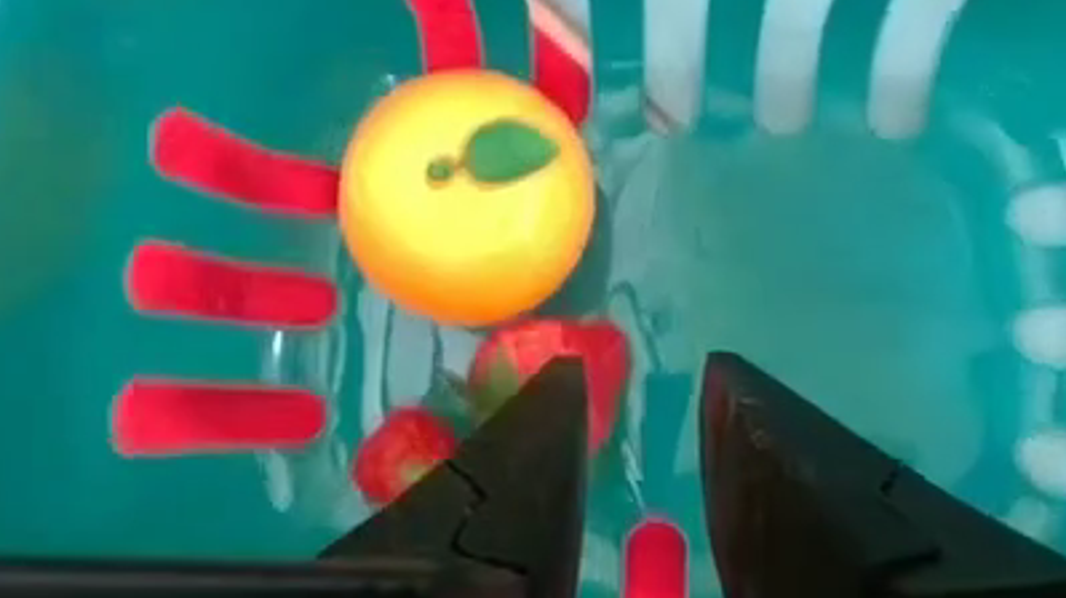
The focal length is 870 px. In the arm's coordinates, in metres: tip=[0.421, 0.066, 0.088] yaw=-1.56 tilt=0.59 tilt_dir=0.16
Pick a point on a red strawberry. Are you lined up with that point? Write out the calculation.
Red strawberry: pixel (404, 449)
Going straight down, the gripper lands at: (656, 421)
Error right in the image ~ -0.053 m
Error up in the image ~ -0.006 m
Image right, in the arm's axes = (cos(yaw), sin(yaw)) = (cos(-1.56), sin(-1.56)) = (0.011, -1.000)
Image up, in the arm's axes = (-sin(yaw), cos(yaw)) = (1.000, 0.011)
Move = error right * image right + error up * image up = -0.053 * (0.011, -1.000) + (-0.006) * (1.000, 0.011) = (-0.007, 0.053) m
Target = tip + move = (0.421, 0.066) + (-0.007, 0.053) = (0.414, 0.119) m
Length of the move = sqrt((-0.007)**2 + 0.053**2) = 0.053 m
Lined up (within 0.02 m)? 0.053 >= 0.02, so no
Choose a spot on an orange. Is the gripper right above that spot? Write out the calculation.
Orange: pixel (468, 185)
Going straight down, the gripper lands at: (656, 421)
Error right in the image ~ -0.033 m
Error up in the image ~ 0.041 m
Image right, in the arm's axes = (cos(yaw), sin(yaw)) = (cos(-1.56), sin(-1.56)) = (0.011, -1.000)
Image up, in the arm's axes = (-sin(yaw), cos(yaw)) = (1.000, 0.011)
Move = error right * image right + error up * image up = -0.033 * (0.011, -1.000) + 0.041 * (1.000, 0.011) = (0.041, 0.033) m
Target = tip + move = (0.421, 0.066) + (0.041, 0.033) = (0.462, 0.099) m
Length of the move = sqrt(0.041**2 + 0.033**2) = 0.053 m
Lined up (within 0.02 m)? 0.053 >= 0.02, so no
